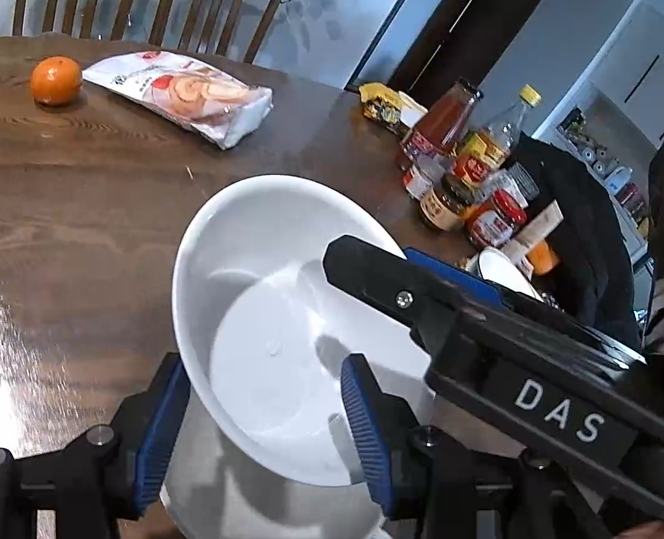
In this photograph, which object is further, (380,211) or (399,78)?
(399,78)

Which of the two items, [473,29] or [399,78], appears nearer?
[473,29]

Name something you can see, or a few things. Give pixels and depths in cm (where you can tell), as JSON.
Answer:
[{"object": "white plate", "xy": [271, 531]}, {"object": "white bowl", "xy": [264, 290], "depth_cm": 16.7}]

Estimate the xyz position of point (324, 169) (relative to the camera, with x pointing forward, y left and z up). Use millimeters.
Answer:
(472, 8, 128)

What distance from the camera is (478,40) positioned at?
270.3 cm

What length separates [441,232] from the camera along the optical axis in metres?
0.531

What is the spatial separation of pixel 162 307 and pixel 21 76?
0.366 metres

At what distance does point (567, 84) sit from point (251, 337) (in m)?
2.801

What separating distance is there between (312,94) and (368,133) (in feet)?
0.398

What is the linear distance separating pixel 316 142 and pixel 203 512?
18.52 inches

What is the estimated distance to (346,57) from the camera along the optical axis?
1473mm

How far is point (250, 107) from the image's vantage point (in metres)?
0.366

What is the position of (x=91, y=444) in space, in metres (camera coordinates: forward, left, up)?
(0.065, 0.052, -0.040)

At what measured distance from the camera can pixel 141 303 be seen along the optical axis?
0.779ft

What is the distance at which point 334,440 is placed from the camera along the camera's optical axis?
140 mm

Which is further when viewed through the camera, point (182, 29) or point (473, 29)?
point (473, 29)

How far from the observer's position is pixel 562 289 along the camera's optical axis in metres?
0.601

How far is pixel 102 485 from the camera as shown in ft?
0.187
